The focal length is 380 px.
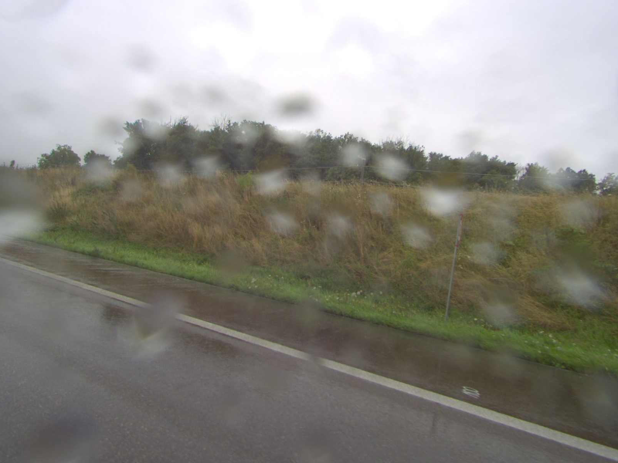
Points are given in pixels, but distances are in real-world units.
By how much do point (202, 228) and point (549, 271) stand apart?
13138 mm

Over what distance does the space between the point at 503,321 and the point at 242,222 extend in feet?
36.6

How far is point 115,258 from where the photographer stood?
13.4 metres

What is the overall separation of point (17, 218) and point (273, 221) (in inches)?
744

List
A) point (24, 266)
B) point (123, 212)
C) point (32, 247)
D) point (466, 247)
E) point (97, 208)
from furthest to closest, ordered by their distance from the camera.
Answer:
point (97, 208) → point (123, 212) → point (32, 247) → point (466, 247) → point (24, 266)

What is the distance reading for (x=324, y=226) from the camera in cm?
1497

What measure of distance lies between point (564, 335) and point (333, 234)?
311 inches

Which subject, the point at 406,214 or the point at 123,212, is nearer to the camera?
the point at 406,214

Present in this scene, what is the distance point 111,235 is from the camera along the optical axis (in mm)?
18700

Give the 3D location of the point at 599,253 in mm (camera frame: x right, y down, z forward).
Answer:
(8444, 623, 11344)

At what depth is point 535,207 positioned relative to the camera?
14.2m

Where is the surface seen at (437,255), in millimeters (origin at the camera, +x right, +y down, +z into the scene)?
(4302, 779, 12911)

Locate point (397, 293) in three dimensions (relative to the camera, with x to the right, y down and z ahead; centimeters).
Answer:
(266, 180, 1148)

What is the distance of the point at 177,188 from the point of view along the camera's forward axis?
72.4 feet

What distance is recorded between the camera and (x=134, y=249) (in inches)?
667

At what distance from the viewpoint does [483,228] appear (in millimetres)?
13838

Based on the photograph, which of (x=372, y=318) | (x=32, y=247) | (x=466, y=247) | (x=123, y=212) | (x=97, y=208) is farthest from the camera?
(x=97, y=208)

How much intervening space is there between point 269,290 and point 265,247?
16.3 feet

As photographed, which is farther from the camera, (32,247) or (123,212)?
(123,212)

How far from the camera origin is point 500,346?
24.0 feet

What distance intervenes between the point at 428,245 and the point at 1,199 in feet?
99.7

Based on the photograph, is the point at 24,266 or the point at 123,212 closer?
the point at 24,266

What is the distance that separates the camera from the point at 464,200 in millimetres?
15514
